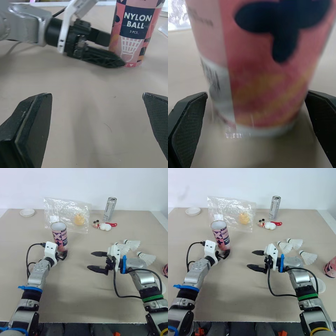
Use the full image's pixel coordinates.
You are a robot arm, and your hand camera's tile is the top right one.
the tube seen at x=264, y=62 depth value (cm):
5
the surface at x=255, y=157 z-depth (cm):
8
viewer distance to the surface at x=190, y=151 (cm):
7
